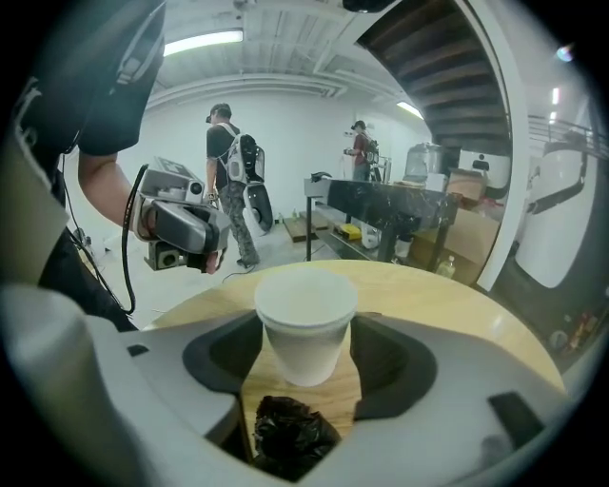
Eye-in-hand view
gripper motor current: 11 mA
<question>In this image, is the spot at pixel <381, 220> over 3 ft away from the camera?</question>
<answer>nope</answer>
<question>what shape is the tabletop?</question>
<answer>it looks round, with a curved edge.</answer>
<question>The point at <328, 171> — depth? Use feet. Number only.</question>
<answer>8.8</answer>
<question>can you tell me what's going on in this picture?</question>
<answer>a gripper is at a white cup on a wooden table, with a person's arm and a handheld device on the left and two people wearing backpacks further back in a white room.</answer>
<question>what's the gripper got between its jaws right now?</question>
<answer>a white cup</answer>
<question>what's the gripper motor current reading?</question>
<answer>11 mA</answer>
